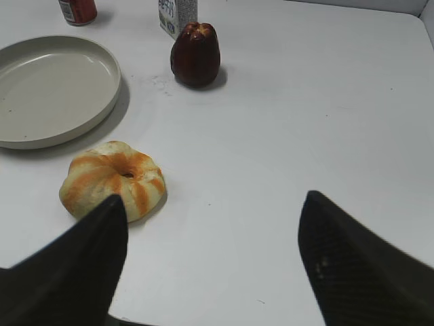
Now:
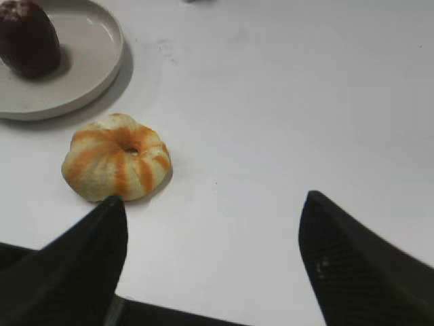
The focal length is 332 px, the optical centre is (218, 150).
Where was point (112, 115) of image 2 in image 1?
[108, 142]
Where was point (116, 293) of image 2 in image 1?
[111, 312]
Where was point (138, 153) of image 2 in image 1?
[134, 177]
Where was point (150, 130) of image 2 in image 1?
[145, 155]
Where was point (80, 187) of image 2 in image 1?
[77, 210]
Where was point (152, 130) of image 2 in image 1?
[148, 156]
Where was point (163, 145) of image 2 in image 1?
[158, 169]
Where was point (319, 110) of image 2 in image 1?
[304, 135]
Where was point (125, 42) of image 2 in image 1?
[122, 76]
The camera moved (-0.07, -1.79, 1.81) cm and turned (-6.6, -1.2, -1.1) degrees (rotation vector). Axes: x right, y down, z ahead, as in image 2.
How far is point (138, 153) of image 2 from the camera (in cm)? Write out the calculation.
Match in image 1: (134, 177)
Lens distortion: small
With the camera's turn undone = (134, 177) rotated by (6.6, 1.2, 1.1) degrees = (141, 137)
Disparity in y = 137 − 153 = -16 px
Pixels from centre = 137 − 150 = -13 px
Depth = (focal length × move down − pixels from centre × move ahead) ÷ disparity = (332 × (-1.79) − (-13) × 1.81) ÷ (-16) = (-594.28 − (-23.53)) ÷ (-16) = -570.75 ÷ (-16) = 35.7 cm
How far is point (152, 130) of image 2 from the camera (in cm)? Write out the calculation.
Match in image 1: (148, 156)
Lens distortion: small
With the camera's turn undone = (148, 156) rotated by (6.6, 1.2, 1.1) degrees = (155, 116)
Disparity in y = 116 − 130 = -14 px
Pixels from centre = 116 − 150 = -34 px
Depth = (focal length × move down − pixels from centre × move ahead) ÷ disparity = (332 × (-1.79) − (-34) × 1.81) ÷ (-14) = (-594.28 − (-61.54)) ÷ (-14) = -532.74 ÷ (-14) = 38.1 cm
